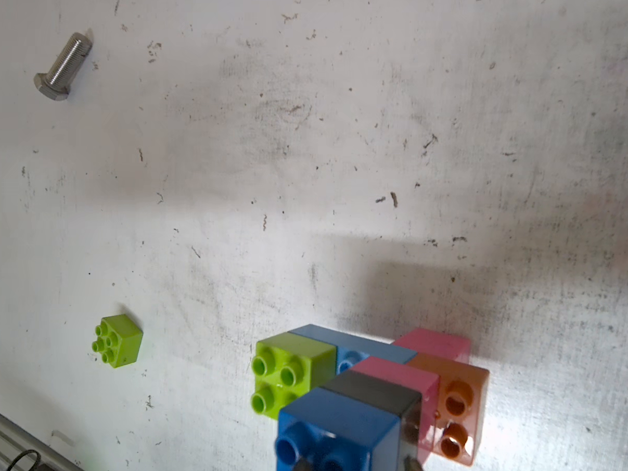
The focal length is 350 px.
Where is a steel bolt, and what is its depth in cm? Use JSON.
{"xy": [63, 68], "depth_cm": 32.2}
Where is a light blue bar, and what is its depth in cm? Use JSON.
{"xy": [348, 342], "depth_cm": 18.7}
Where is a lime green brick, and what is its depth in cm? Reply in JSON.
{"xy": [292, 357], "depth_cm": 17.0}
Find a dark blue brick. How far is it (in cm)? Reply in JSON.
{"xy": [338, 450], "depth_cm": 9.8}
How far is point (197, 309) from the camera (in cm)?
27.9
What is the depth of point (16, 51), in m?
0.38
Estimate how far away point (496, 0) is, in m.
0.17
